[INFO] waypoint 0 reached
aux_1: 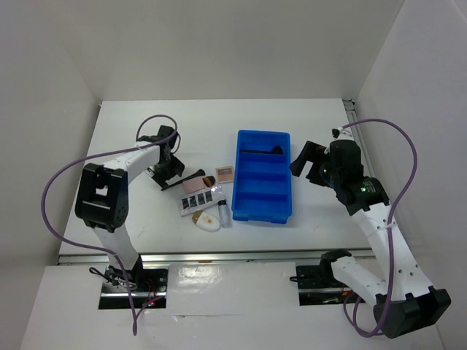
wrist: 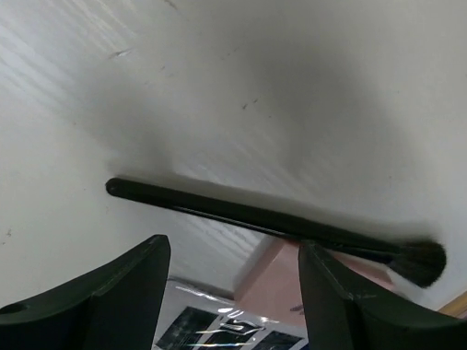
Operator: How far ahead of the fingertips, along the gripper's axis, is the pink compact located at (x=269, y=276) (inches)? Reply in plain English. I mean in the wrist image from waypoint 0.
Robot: The pink compact located at (x=269, y=276): 0.4 in.
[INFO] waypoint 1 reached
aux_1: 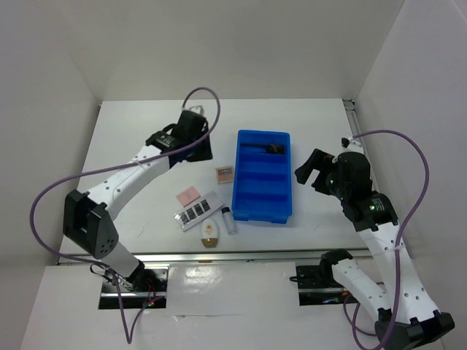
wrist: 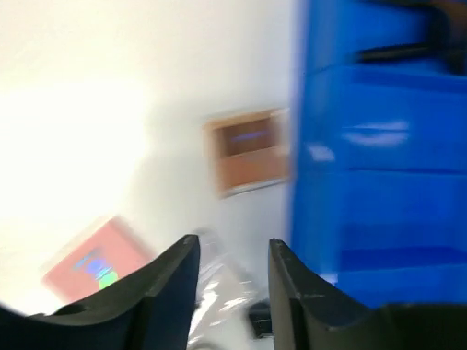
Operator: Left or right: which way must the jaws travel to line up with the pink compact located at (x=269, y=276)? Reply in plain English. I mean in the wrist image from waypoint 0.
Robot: For the pink compact located at (x=269, y=276), it's right.
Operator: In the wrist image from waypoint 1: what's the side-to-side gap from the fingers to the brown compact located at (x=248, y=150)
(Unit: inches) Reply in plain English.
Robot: 0.3 in right or so.
